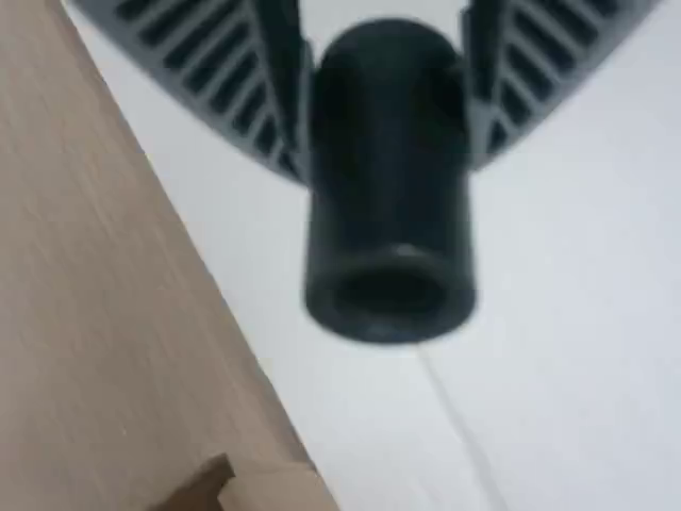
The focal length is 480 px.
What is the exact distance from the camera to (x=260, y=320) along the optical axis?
255mm

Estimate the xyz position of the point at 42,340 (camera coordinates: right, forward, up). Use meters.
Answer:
(-0.150, 0.233, -0.041)

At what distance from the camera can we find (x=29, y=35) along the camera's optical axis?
0.22m

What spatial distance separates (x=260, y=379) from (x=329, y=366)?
38 millimetres

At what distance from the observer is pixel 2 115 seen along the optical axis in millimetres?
220

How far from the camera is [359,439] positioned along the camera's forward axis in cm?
27.3

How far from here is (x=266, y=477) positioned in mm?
265

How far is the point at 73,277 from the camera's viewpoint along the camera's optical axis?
0.23 metres

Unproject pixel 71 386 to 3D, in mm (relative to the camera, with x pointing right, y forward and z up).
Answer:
(-139, 238, -65)

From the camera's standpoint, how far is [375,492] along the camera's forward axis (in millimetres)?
279

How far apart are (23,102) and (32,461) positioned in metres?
0.17

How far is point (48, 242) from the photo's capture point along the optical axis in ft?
0.75

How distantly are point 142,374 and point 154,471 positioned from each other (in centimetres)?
5.3

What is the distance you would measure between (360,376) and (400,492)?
76 mm
